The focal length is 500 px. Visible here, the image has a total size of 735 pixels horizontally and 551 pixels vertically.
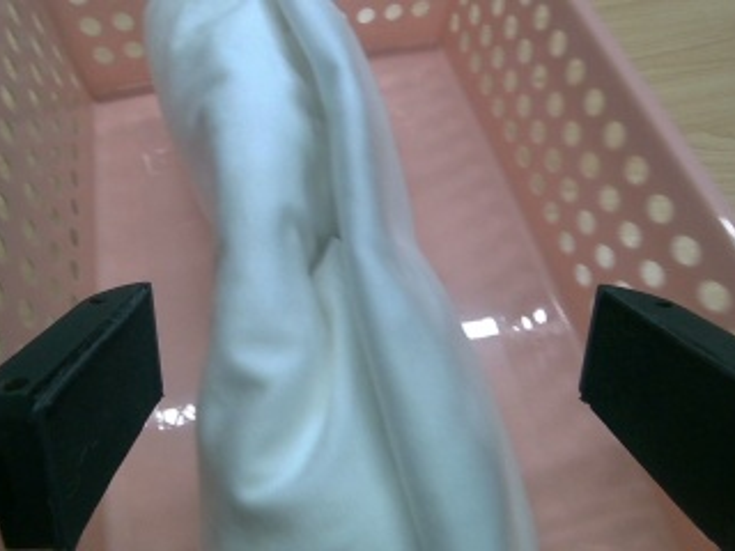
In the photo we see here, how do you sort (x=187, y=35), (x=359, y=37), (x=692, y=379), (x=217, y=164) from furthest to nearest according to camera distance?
1. (x=359, y=37)
2. (x=187, y=35)
3. (x=217, y=164)
4. (x=692, y=379)

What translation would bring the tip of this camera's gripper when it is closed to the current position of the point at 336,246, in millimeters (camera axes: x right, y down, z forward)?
(-10, -16, 27)

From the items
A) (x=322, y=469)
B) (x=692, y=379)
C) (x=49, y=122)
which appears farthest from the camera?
(x=49, y=122)

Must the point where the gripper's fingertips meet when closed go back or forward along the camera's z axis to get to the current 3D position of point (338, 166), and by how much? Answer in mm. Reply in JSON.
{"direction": "forward", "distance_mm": 26}

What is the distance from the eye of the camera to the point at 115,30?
228mm

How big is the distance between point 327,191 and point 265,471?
8.0 cm

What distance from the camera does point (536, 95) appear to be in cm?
20.9

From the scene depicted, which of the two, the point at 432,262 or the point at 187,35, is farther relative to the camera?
the point at 432,262

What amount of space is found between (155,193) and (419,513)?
18.7 cm

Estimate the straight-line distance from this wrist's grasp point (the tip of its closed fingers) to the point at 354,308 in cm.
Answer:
1.5

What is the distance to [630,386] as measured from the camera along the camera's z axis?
0.285ft

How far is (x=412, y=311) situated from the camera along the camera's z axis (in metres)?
0.12

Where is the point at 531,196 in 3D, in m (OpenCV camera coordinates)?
(0.072, -0.035, 0.225)

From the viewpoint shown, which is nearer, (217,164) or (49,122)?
(217,164)

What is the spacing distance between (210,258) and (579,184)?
154mm

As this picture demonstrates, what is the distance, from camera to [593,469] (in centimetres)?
19.1

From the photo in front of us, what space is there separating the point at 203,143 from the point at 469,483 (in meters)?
0.12

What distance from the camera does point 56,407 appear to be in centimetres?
5.9

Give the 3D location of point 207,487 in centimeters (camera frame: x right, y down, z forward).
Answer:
(-3.7, 5.0, 11.3)

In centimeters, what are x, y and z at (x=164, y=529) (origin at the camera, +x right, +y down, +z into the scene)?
(-7.2, 9.0, 17.1)

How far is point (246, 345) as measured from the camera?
0.12m

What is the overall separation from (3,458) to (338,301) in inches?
3.33

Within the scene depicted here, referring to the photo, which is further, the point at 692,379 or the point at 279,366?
the point at 279,366

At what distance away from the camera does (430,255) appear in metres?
0.23

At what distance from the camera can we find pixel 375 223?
132 millimetres

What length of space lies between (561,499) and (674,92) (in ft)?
0.74

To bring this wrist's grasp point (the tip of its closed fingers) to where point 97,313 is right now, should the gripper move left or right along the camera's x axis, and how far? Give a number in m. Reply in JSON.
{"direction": "left", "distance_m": 0.044}
